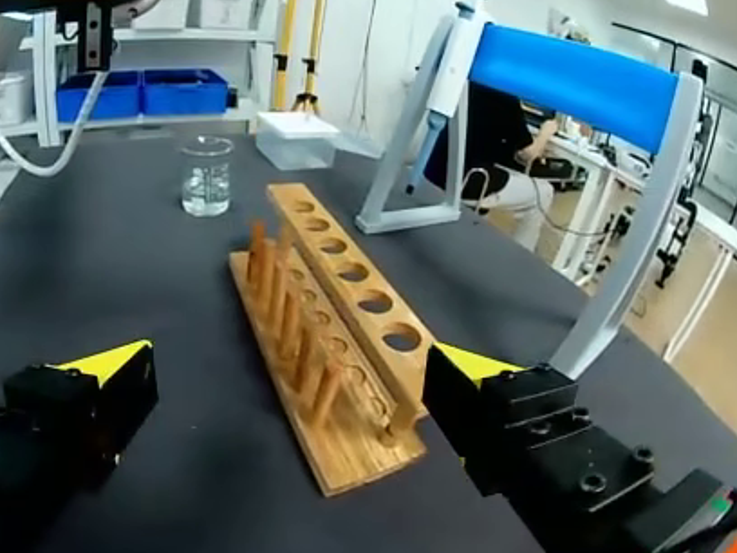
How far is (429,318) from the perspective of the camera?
353 mm

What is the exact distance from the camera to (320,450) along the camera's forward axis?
0.210 meters

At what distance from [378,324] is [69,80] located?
2.236 m

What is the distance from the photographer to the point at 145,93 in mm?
1339

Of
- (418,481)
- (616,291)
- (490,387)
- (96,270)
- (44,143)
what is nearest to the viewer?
(490,387)

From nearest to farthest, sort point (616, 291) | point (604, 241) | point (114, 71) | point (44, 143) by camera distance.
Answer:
1. point (616, 291)
2. point (44, 143)
3. point (114, 71)
4. point (604, 241)

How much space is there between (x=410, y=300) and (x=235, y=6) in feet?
5.614

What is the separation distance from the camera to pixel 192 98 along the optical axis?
1.472 metres

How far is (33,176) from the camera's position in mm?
402

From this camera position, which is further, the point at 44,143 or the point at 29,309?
the point at 44,143

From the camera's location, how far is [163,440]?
19.7 centimetres

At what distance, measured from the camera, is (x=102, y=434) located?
66mm

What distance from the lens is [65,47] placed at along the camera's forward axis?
129.5 cm

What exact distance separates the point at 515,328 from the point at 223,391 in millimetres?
276

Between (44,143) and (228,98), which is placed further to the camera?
(228,98)

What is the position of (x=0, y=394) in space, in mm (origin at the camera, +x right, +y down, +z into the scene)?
(-244, 100, 163)

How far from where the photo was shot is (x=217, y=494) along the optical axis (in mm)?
182

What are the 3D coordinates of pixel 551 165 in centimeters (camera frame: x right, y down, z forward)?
(175.7, -94.1, 317.2)

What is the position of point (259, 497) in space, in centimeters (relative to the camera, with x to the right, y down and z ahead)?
(-5.5, 13.1, 18.8)

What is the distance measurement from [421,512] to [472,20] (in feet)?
1.322

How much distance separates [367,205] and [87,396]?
1.360 ft

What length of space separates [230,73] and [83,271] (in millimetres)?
2195

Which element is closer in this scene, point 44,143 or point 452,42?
point 452,42
